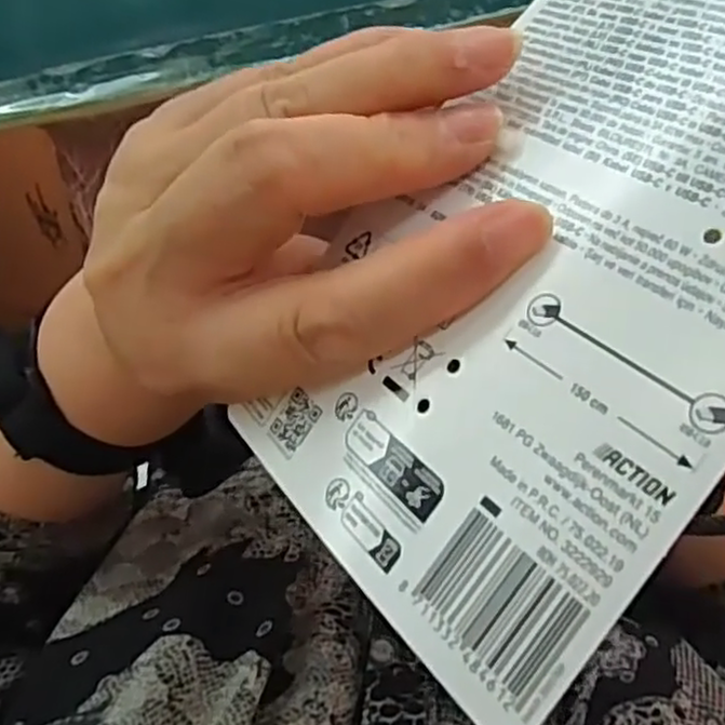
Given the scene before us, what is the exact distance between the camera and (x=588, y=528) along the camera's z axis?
11.6 centimetres

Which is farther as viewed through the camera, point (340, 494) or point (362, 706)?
point (362, 706)

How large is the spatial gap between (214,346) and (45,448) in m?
0.131

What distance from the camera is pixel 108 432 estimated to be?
0.257 m

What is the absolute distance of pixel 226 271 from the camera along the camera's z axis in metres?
0.155

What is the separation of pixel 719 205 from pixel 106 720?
0.216m

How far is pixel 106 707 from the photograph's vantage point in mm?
237

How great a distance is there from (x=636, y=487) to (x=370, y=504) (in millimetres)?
50

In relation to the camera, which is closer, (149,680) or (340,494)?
(340,494)

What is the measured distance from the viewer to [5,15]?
38.5 centimetres

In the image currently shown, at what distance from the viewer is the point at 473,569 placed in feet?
0.409

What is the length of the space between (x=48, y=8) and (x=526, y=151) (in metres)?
0.328

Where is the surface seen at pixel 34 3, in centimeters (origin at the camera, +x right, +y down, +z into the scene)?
(-16.1, -18.2, 38.4)

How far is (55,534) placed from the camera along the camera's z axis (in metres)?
0.299

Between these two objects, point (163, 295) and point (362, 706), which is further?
point (362, 706)

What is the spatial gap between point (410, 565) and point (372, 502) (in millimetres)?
14

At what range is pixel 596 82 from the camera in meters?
0.149

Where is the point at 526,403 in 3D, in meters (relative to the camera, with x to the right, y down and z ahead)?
(0.030, 0.007, 0.129)

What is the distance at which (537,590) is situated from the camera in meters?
0.117

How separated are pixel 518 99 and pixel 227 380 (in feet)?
0.286

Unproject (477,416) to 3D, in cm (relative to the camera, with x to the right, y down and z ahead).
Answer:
(2.2, 0.9, 13.4)
